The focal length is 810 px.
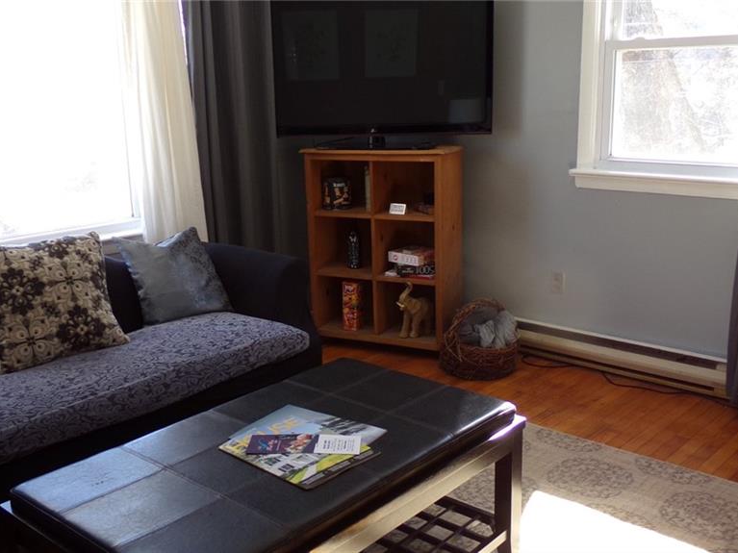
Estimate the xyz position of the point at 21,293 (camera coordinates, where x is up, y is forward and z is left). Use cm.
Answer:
(-6, 274, 119)

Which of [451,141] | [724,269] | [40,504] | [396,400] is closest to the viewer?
[40,504]

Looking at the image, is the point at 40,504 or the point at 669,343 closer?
the point at 40,504

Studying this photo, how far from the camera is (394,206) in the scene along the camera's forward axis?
3852 mm

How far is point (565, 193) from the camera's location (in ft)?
12.3

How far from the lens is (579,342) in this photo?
3808 mm

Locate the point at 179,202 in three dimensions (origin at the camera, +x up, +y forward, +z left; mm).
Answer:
(340, 3697, 871)

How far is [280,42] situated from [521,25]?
1.13 metres

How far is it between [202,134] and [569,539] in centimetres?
243

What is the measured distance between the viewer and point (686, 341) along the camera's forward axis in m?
3.50

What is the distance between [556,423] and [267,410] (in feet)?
4.66

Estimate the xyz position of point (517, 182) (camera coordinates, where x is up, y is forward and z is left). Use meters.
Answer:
(0.45, 3.88, -0.70)

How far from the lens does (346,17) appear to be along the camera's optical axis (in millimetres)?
3782

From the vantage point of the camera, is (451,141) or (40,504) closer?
(40,504)

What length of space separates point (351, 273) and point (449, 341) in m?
0.66

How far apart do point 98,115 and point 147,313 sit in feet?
3.30

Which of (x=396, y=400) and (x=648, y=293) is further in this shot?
(x=648, y=293)

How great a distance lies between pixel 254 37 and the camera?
402 centimetres

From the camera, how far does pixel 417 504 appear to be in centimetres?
191

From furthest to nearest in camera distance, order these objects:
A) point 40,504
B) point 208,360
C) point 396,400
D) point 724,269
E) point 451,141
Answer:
point 451,141, point 724,269, point 208,360, point 396,400, point 40,504

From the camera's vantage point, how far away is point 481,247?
161 inches

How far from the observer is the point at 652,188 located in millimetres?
3452

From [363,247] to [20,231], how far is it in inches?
67.1
